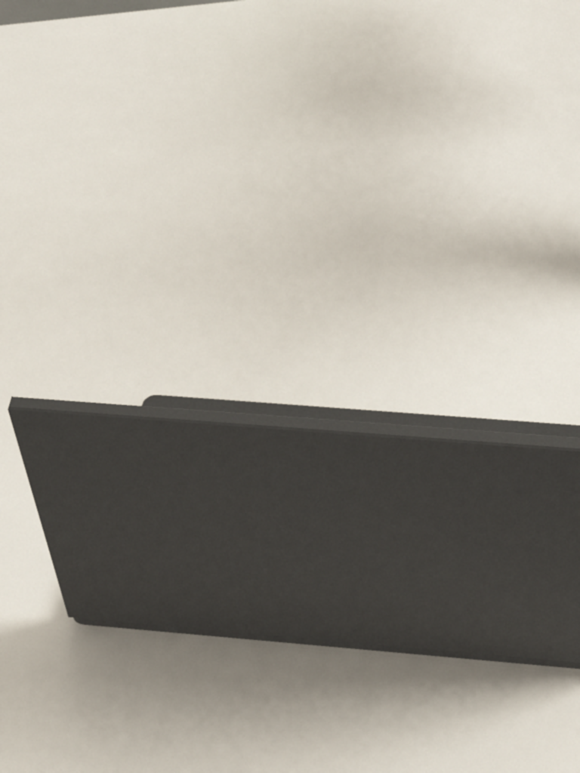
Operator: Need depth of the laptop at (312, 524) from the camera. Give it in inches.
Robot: 33.3 in
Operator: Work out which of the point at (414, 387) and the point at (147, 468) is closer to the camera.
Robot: The point at (147, 468)
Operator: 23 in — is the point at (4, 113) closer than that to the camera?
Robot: No
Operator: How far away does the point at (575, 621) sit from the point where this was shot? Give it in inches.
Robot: 34.9 in
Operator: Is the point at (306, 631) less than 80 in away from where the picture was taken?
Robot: Yes
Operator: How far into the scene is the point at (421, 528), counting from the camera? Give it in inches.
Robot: 32.9 in
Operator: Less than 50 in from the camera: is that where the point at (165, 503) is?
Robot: Yes
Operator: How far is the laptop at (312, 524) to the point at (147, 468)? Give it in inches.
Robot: 3.5 in
